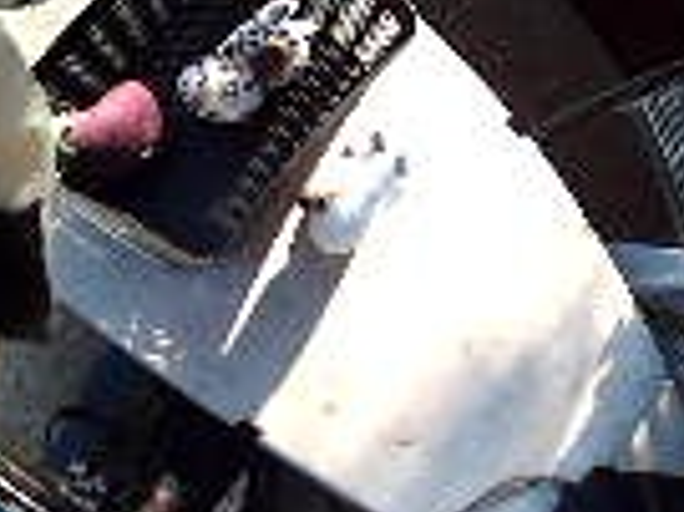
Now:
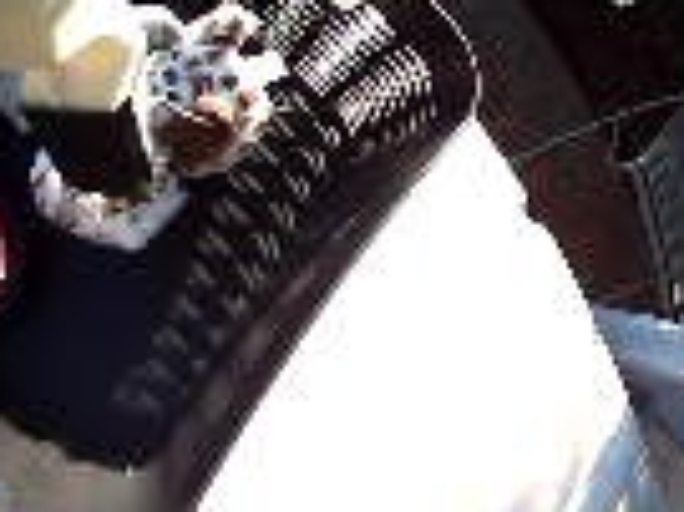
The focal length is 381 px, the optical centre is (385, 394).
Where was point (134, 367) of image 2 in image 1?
[219, 198]
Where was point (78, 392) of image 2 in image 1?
[185, 211]
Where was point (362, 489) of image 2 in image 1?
[373, 316]
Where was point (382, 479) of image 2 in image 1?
[390, 310]
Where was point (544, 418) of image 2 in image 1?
[540, 295]
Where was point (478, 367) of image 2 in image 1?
[471, 235]
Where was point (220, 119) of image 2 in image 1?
[280, 48]
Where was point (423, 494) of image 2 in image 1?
[425, 334]
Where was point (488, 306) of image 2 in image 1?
[477, 189]
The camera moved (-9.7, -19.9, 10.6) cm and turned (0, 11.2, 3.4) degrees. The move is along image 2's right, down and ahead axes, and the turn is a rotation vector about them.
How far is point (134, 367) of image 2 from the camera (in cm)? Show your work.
In image 1: (219, 198)
Lens distortion: too large to triangulate
Depth ~ 25.0 cm
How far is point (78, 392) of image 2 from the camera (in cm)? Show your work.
In image 1: (185, 211)
Lens distortion: too large to triangulate
Depth ~ 23.3 cm
